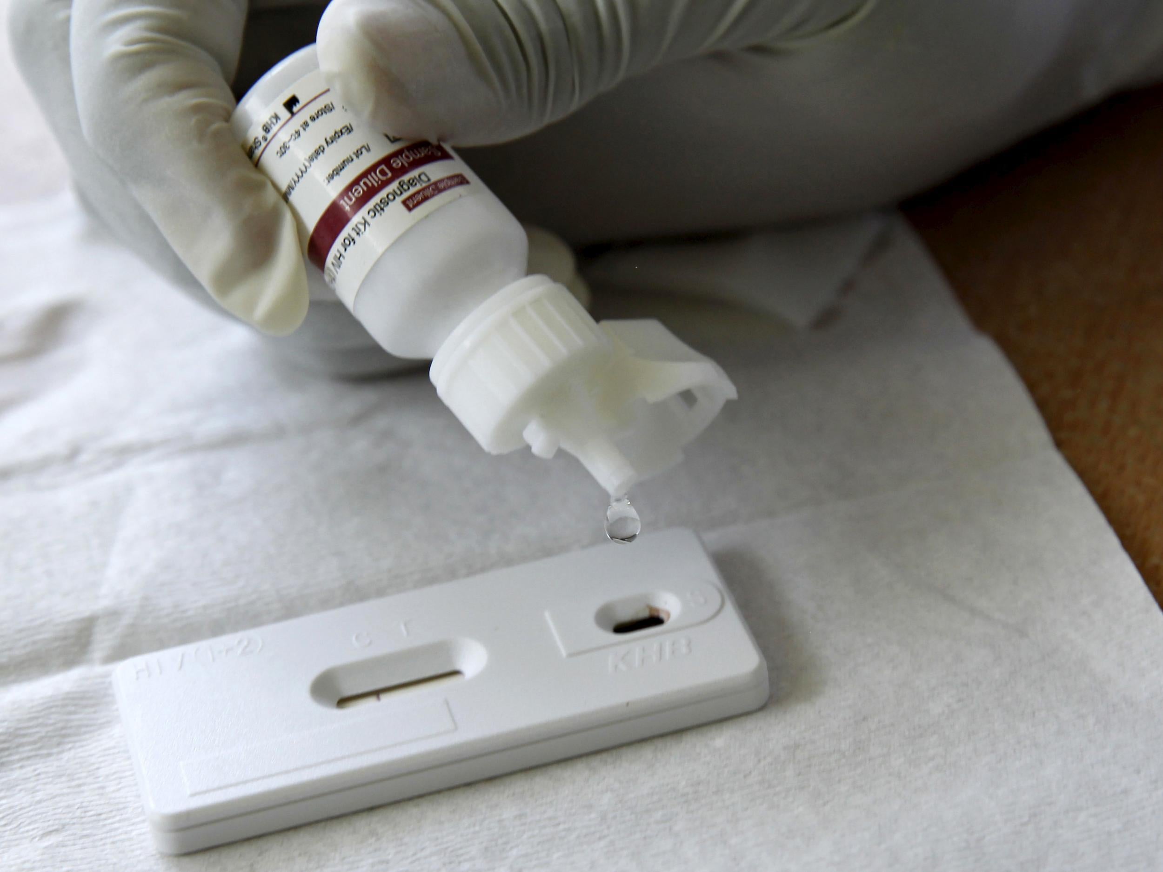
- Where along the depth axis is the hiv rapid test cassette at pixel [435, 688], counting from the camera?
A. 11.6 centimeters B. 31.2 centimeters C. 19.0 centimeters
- C.
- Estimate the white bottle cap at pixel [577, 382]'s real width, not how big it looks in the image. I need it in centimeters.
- 1.5 centimeters
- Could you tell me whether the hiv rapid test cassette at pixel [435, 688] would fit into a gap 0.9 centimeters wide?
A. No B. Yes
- A.
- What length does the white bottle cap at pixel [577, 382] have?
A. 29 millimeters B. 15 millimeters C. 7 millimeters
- A.
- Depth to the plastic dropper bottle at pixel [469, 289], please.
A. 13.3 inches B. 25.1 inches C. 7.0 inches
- C.
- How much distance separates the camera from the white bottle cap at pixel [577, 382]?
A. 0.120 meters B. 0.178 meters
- B.
